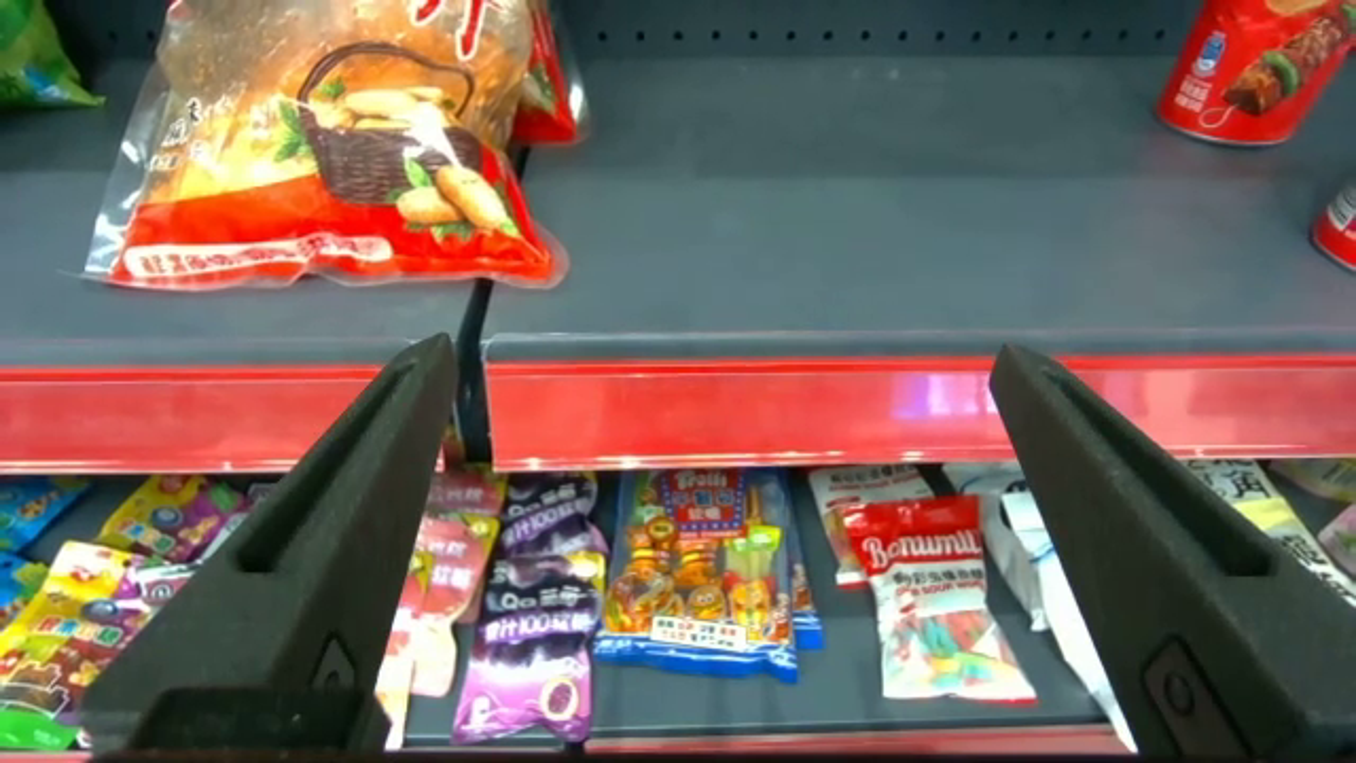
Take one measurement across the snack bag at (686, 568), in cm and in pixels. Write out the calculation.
Real span ~ 12.9 cm
Edge pixels: (613, 561), (790, 578)
Span in the image = sqrt((790 - 613)**2 + (578 - 561)**2) = 178 px
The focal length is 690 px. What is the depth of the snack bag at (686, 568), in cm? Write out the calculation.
Depth = focal length * real span / span in the image = 690 * 12.9 / 178 = 50.0 cm
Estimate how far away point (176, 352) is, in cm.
22.4
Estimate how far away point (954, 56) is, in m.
0.406
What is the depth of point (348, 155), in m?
0.233
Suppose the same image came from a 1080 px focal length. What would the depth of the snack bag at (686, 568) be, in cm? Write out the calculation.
Depth = focal length * real span / span in the image = 1080 * 12.9 / 178 = 78.3 cm
